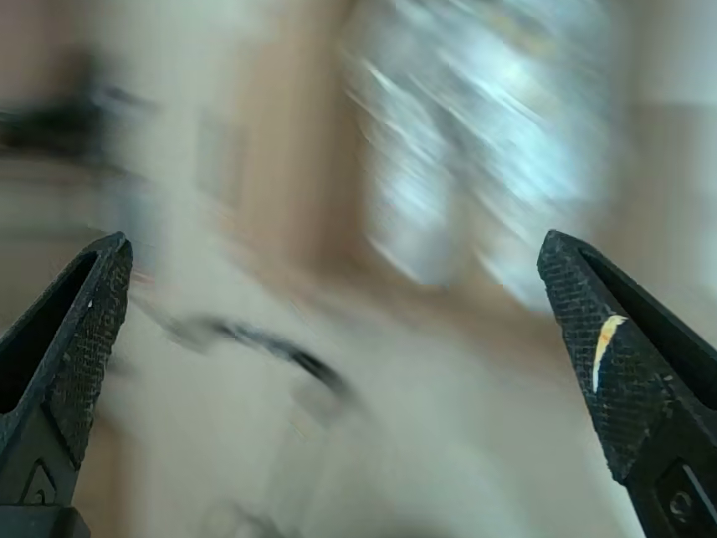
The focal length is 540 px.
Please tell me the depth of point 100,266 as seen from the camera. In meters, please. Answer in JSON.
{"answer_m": 0.095}
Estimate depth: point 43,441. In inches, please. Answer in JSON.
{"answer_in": 2.7}
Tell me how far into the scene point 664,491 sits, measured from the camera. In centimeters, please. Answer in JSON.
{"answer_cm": 8.0}
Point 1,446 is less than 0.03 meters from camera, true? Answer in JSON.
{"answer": false}
